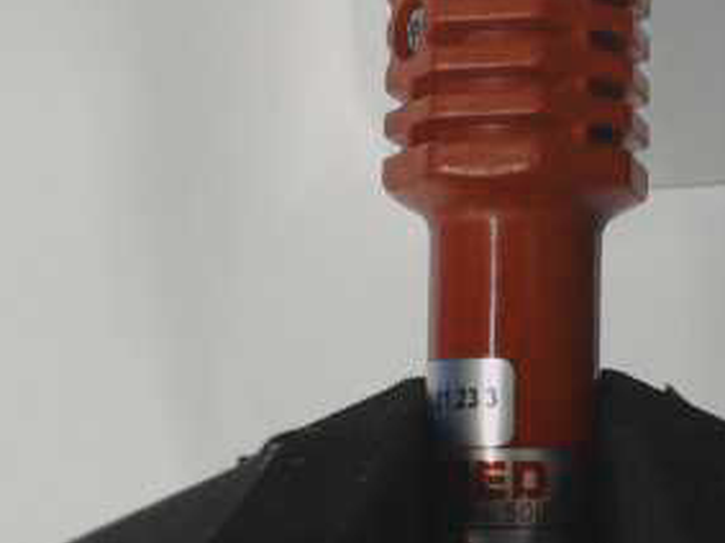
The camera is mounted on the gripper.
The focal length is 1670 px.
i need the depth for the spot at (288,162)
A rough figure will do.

Estimated at 24 cm.

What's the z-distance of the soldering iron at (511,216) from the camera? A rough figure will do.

Close to 15 cm.

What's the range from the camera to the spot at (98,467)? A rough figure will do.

The depth is 25 cm.

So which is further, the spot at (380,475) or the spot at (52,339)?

Probably the spot at (52,339).

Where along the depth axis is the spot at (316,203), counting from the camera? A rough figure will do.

Roughly 24 cm from the viewpoint.

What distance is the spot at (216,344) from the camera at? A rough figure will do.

Approximately 24 cm.

